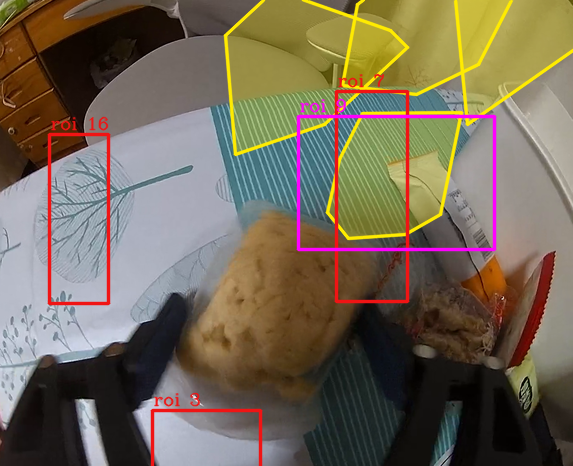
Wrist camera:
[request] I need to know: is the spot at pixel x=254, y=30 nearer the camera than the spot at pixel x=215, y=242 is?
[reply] no
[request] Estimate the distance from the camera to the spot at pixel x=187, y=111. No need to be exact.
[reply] Depth: 404 millimetres.
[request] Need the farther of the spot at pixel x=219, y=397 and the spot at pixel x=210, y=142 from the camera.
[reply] It's the spot at pixel x=210, y=142.
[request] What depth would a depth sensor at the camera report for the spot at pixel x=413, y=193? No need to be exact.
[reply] I'd say 150 millimetres.
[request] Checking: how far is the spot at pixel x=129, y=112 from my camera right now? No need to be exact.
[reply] The depth is 396 millimetres.
